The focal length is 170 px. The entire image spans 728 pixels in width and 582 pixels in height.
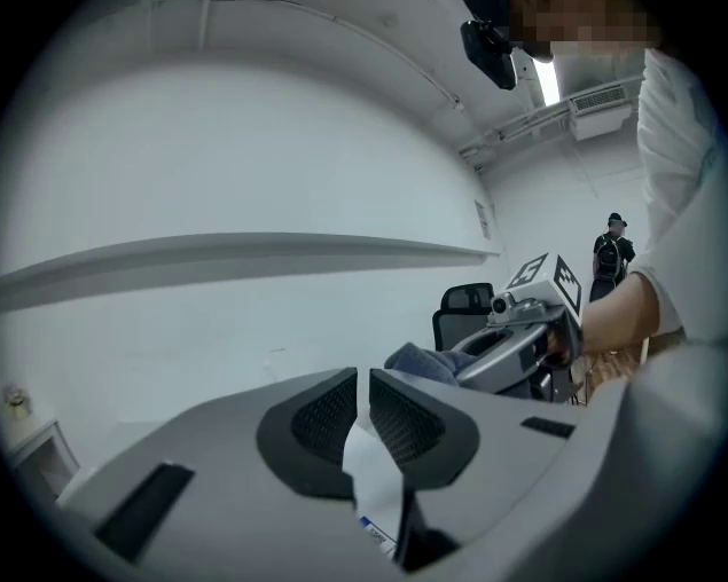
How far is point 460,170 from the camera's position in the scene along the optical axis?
1.851 m

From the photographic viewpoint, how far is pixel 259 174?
59.9 cm

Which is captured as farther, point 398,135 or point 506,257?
point 506,257

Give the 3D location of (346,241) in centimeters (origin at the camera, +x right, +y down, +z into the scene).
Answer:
(-9.2, -26.8, 90.2)

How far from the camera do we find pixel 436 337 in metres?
1.092

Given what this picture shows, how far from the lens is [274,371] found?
2.330 feet

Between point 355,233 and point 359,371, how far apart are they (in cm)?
77.2

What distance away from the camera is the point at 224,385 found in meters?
0.577

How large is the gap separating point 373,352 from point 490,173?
3546mm

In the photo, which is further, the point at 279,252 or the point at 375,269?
the point at 375,269

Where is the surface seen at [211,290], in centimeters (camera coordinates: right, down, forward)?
(-65.1, -0.1, 60.0)

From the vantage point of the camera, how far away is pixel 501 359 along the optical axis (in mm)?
108

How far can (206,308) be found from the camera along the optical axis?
582 mm

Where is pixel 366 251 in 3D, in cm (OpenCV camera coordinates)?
(1.4, -24.8, 106.2)

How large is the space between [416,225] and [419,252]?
274mm

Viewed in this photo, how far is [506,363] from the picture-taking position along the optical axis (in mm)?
107

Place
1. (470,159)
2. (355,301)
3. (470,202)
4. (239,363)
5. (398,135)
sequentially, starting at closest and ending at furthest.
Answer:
(239,363), (355,301), (398,135), (470,202), (470,159)

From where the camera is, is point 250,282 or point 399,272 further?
point 399,272

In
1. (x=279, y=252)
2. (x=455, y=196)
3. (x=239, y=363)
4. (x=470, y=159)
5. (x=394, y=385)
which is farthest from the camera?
(x=470, y=159)

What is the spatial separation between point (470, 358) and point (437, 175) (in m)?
1.866

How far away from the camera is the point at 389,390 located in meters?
0.088

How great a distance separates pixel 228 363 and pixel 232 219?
1.968ft

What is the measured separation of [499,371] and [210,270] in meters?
0.925
